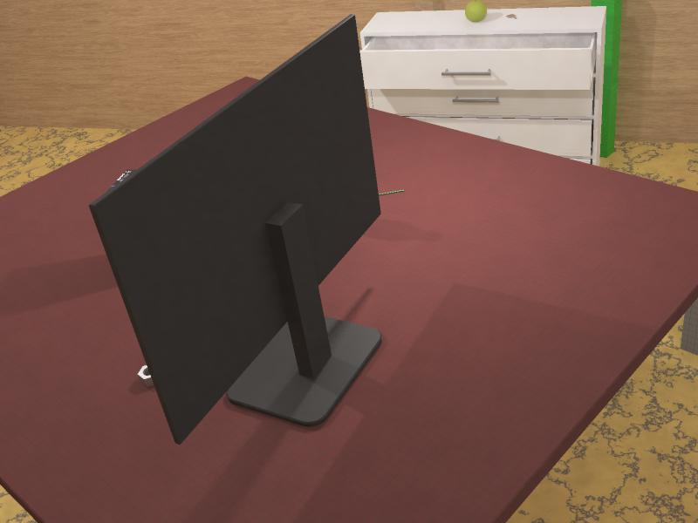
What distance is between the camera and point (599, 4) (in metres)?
3.108

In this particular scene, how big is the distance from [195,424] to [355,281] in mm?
478

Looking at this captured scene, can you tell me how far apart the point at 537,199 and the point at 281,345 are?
1.952 ft

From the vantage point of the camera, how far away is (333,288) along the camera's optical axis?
1.413 m

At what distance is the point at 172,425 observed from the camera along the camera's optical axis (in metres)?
0.983

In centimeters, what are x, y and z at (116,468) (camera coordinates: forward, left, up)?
(113.5, 32.2, -28.7)

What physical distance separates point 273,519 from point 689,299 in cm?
72.6

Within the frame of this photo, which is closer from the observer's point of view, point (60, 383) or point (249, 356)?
point (249, 356)

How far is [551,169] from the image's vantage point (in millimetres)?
1648

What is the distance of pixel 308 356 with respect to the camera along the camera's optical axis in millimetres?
1192

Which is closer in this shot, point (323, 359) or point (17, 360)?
point (323, 359)

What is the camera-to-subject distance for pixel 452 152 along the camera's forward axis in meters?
1.766

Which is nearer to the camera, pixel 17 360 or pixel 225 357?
pixel 225 357

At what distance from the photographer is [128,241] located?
2.823 feet

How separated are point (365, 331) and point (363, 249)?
0.813ft

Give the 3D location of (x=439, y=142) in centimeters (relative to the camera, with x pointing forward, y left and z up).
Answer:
(181.1, -19.9, 26.3)

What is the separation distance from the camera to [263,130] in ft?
3.413

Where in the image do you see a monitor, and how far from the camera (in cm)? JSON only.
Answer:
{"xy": [248, 244], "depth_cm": 105.4}
